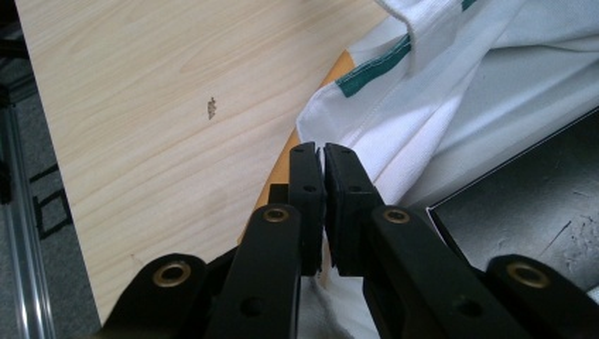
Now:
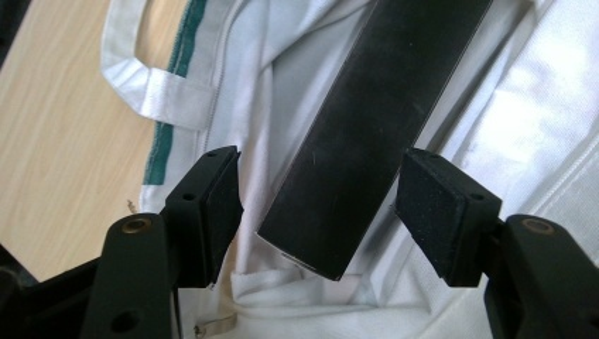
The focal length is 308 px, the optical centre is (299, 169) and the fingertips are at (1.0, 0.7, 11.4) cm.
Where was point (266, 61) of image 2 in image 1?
[495, 46]
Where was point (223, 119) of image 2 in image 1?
[426, 77]
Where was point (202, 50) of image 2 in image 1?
out of view
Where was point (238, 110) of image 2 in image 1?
[444, 76]
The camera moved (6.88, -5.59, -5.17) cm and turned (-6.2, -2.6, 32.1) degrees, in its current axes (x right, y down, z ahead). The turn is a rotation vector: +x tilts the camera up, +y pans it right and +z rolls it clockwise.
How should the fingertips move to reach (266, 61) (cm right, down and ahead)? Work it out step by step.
In image 1: (495, 46)
Lens distortion: small
Corrected for the turn = (495, 46) rotated by (6.2, 2.6, -32.1) degrees = (414, -97)
Parallax in y = -97 − 61 = -158 px
Pixels from centre = -97 − 169 = -266 px
Depth = (focal length × move down − pixels from centre × move ahead) / parallax = (308 × (-5.59) − (-266) × (-5.17)) / (-158) = (-1721.72 − 1375.22) / (-158) = -3096.94 / (-158) = 19.6 cm
Right of the camera = (x − centre x) × depth / focal length = (266 − 299) × 19.6 / 308 = -2.1 cm
Down from the camera = (y − centre y) × depth / focal length = (61 − 169) × 19.6 / 308 = -6.9 cm
From the fingertips = (right, down, depth) − fingertips = (-2.1, -6.9, 19.6) − (1.0, 0.7, 11.4) = (-3.1, -7.6, 8.2) cm
Between the fingers? no
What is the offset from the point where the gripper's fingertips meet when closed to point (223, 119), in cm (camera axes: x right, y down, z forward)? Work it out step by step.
In image 1: (426, 77)
Lens distortion: small
Corrected for the turn = (426, 77) rotated by (6.2, 2.6, -32.1) degrees = (366, -23)
Parallax in x = 366 − 223 = 143 px
Pixels from centre = 366 − 299 = 67 px
Depth = (focal length × move right − pixels from centre × move ahead) / parallax = (308 × 6.88 − 67 × (-5.17)) / 143 = (2119.04 − (-346.39)) / 143 = 2465.43 / 143 = 17.2 cm
Right of the camera = (x − centre x) × depth / focal length = (223 − 299) × 17.2 / 308 = -4.2 cm
Down from the camera = (y − centre y) × depth / focal length = (119 − 169) × 17.2 / 308 = -2.8 cm
From the fingertips = (right, down, depth) − fingertips = (-4.2, -2.8, 17.2) − (1.0, 0.7, 11.4) = (-5.2, -3.5, 5.8) cm
Between the fingers? no
